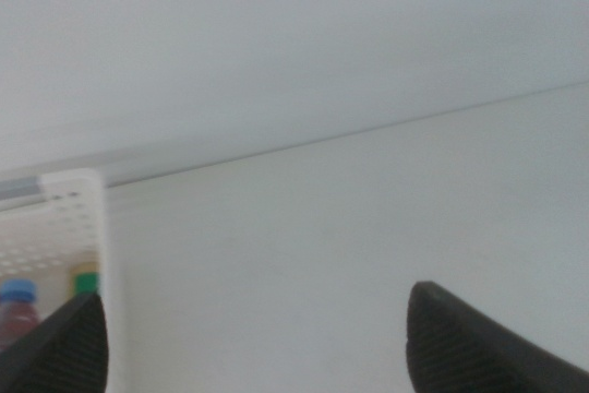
Input: Camera view: the bottle near (13, 320) left or right of the gripper?
Output: left
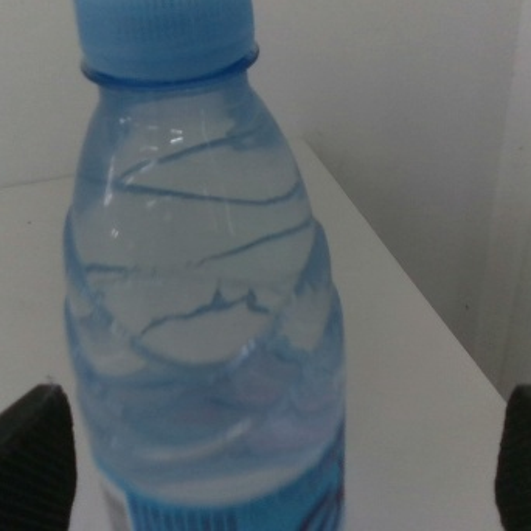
Input: Camera view: the blue cap near (166, 27) left or right of the gripper?
Output: left
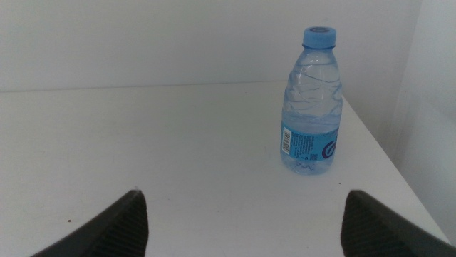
Input: Camera view: the blue cap near (318, 39) left or right of the gripper?
Output: right
